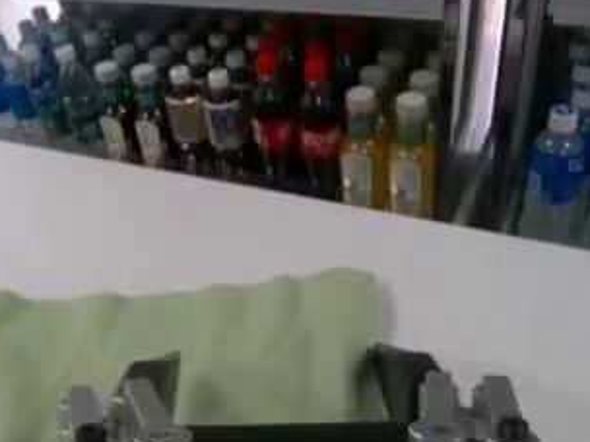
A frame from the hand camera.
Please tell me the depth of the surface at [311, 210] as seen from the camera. ~303 millimeters
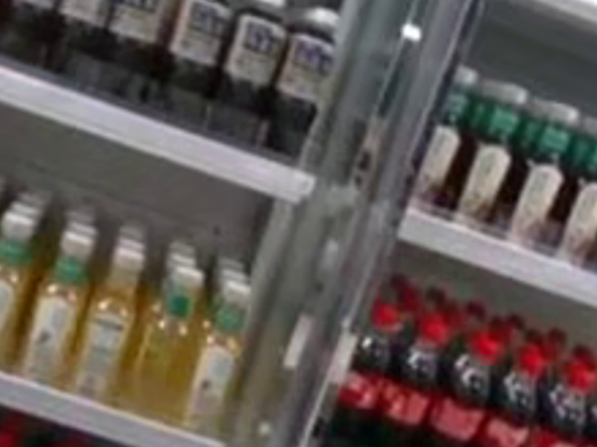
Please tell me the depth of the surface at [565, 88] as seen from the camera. ~1560 millimeters
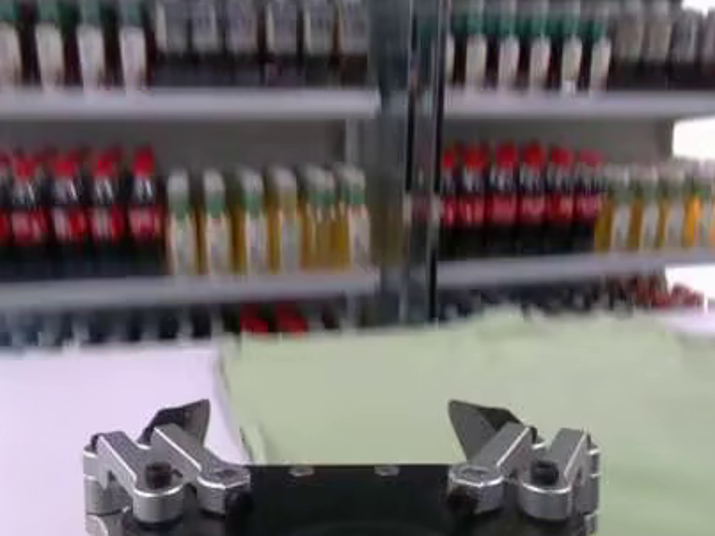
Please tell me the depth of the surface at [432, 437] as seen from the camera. ~397 millimeters
